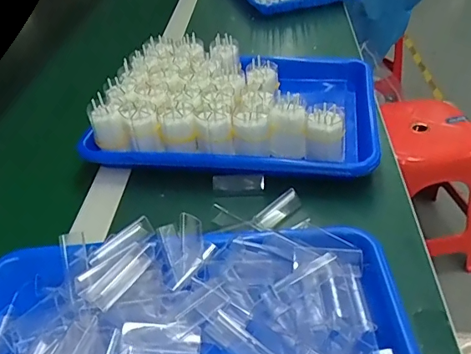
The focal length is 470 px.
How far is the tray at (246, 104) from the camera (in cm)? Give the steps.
Edge pixels: (86, 108), (377, 121)
True size ≈ 36.1 cm
Size in the image = sqrt((377 - 86)^2 + (121 - 108)^2) = 291 px
Distance from the camera = focal length * true size / size in the image = 470 * 36.1 / 291 = 58.3 cm
